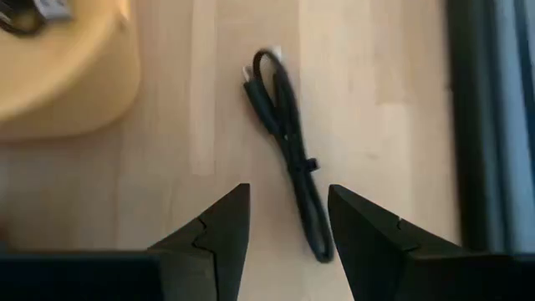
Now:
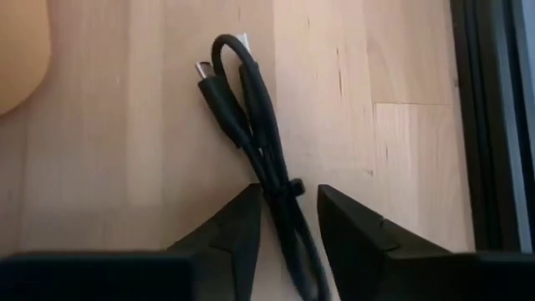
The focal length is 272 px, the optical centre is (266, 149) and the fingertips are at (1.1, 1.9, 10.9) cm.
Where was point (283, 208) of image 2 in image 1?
[301, 181]
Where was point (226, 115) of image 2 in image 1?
[263, 110]
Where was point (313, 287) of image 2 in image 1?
[321, 246]
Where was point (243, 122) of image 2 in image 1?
[274, 115]
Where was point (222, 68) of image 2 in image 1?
[260, 73]
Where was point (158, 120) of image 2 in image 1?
[213, 114]
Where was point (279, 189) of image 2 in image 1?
[299, 164]
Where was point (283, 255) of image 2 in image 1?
[301, 219]
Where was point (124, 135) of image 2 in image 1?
[188, 126]
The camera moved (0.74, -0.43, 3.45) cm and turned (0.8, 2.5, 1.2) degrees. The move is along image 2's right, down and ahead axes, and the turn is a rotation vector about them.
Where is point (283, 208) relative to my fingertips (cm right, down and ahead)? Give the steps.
In image 1: (301, 181)
Lens distortion: small
Corrected for the turn = (301, 181) rotated by (-0.8, -2.5, -1.2) degrees = (290, 184)
Parallax in y = 184 - 208 = -24 px
Pixels from centre = 184 - 149 = 35 px
Depth = (focal length * move down - pixels from centre * move ahead) / parallax = (272 * (-0.43) - 35 * 3.45) / (-24) = (-116.96 - 120.75) / (-24) = -237.71 / (-24) = 9.9 cm
Right of the camera = (x - centre x) * depth / focal length = (283 - 266) * 9.9 / 272 = 0.6 cm
Down from the camera = (y - centre y) * depth / focal length = (208 - 149) * 9.9 / 272 = 2.1 cm
From the fingertips = (right, down, depth) - fingertips = (0.6, 2.1, 9.9) - (1.1, 1.9, 10.9) = (-0.5, 0.2, -1.0) cm
Between the fingers? yes
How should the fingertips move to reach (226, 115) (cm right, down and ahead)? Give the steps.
In image 1: (263, 110)
Lens distortion: small
Corrected for the turn = (263, 110) rotated by (-0.8, -2.5, -1.2) degrees = (250, 114)
Parallax in x = 250 - 226 = 24 px
Pixels from centre = 250 - 266 = -16 px
Depth = (focal length * move right - pixels from centre * move ahead) / parallax = (272 * 0.74 - (-16) * 3.45) / 24 = (201.28 - (-55.2)) / 24 = 256.48 / 24 = 10.7 cm
Right of the camera = (x - centre x) * depth / focal length = (226 - 266) * 10.7 / 272 = -1.6 cm
Down from the camera = (y - centre y) * depth / focal length = (115 - 149) * 10.7 / 272 = -1.3 cm
From the fingertips = (right, down, depth) - fingertips = (-1.6, -1.3, 10.7) - (1.1, 1.9, 10.9) = (-2.7, -3.2, -0.2) cm
Between the fingers? no
